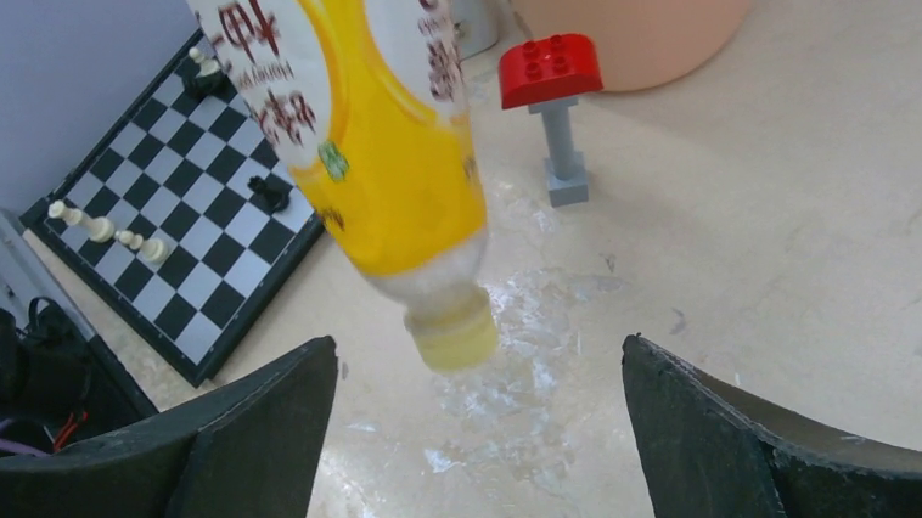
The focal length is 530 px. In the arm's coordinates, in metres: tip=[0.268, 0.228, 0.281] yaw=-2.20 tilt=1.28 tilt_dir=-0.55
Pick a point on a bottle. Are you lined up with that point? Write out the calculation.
Bottle: at (337, 52)
Going straight down, the gripper lands at: (566, 477)
Offset right in the image ≈ -0.017 m
Offset up in the image ≈ 0.061 m
Image right, in the arm's axes = (cos(yaw), sin(yaw)) = (cos(-2.20), sin(-2.20)) = (-0.589, -0.808)
Image up, in the arm's axes = (-sin(yaw), cos(yaw)) = (0.808, -0.589)
Move = offset right × image right + offset up × image up = -0.017 × (-0.589, -0.808) + 0.061 × (0.808, -0.589) = (0.059, -0.022) m
Goal = tip + move = (0.268, 0.228) + (0.059, -0.022) = (0.327, 0.206) m
Distance to move = √(0.059² + (-0.022)²) = 0.063 m
Lined up (within 0.02 m)? 0.063 ≥ 0.02, so no
